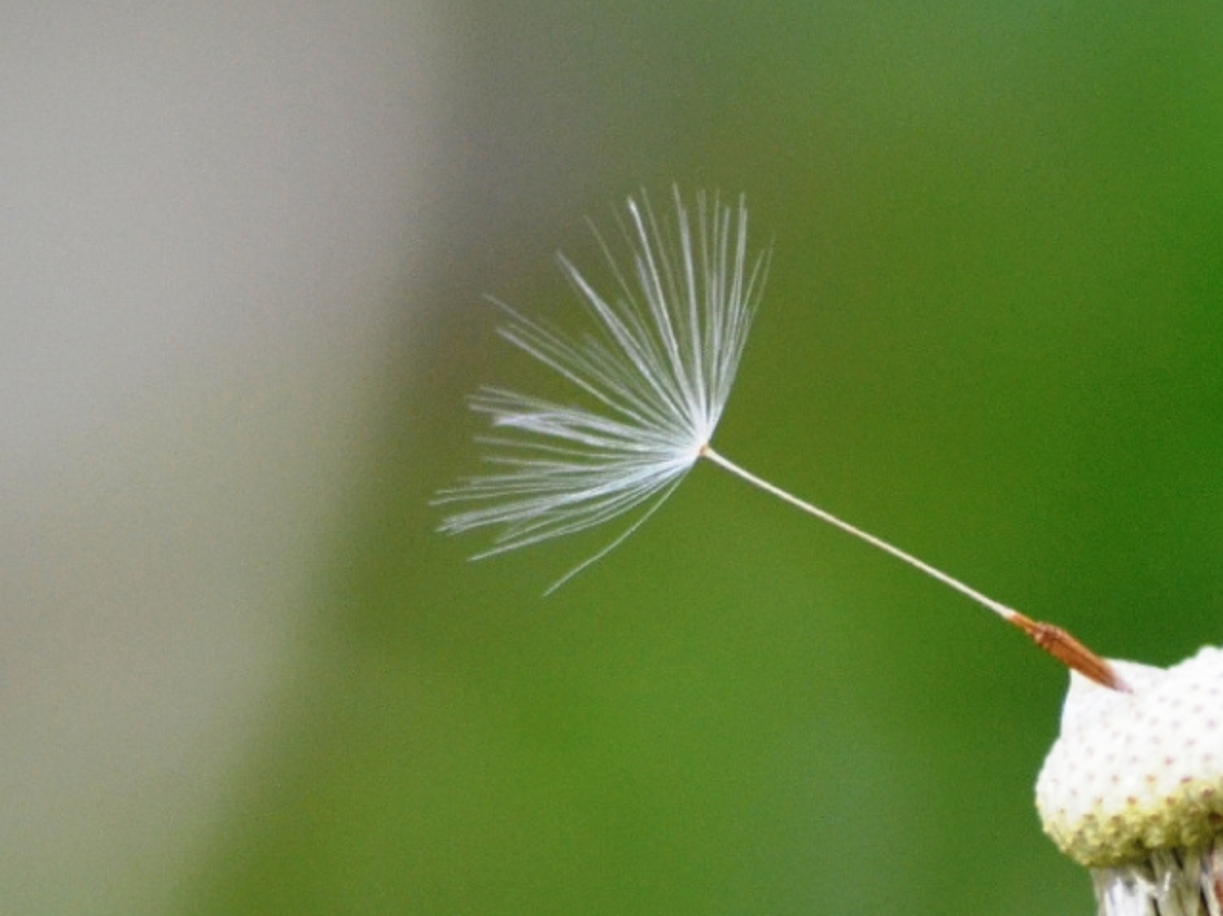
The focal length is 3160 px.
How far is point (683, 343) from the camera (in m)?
0.088
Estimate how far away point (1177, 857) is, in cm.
7.0
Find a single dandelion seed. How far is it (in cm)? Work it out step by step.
Position in the image: (652, 409)
Edge pixels: (503, 328), (1112, 669)
Apparent span = √((1112 − 503)² + (669 − 328)²) = 698 px
Real span ≈ 2.0 cm
Distance = focal length × real span / apparent span = 3160 × 2.0 / 698 = 9.1 cm
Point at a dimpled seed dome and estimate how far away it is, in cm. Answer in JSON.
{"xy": [1222, 744], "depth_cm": 6.8}
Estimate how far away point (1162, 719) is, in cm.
6.9
